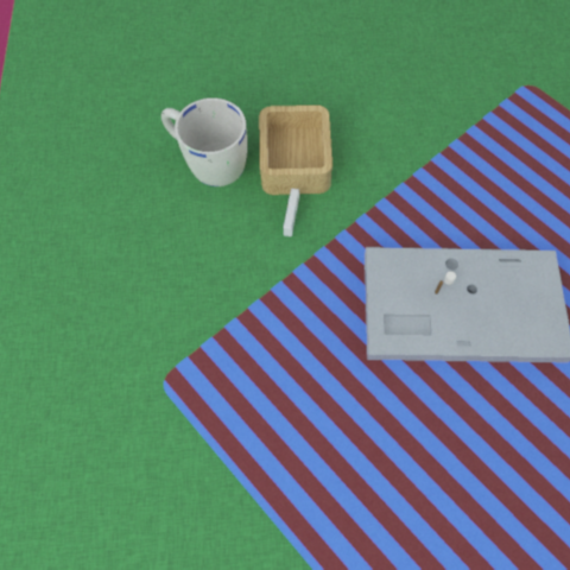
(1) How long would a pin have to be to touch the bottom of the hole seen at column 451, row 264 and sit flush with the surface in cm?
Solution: 0.8
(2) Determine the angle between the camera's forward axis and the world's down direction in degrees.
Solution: 25
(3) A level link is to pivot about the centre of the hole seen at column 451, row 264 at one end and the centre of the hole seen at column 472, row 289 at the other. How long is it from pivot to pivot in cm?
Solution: 3.5
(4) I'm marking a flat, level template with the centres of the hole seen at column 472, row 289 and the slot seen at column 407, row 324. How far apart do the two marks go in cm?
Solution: 8.3
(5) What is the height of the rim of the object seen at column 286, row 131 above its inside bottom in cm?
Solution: 3.1
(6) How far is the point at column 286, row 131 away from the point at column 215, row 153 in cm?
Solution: 12.7
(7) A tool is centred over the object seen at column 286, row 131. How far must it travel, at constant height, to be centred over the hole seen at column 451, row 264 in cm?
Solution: 22.9
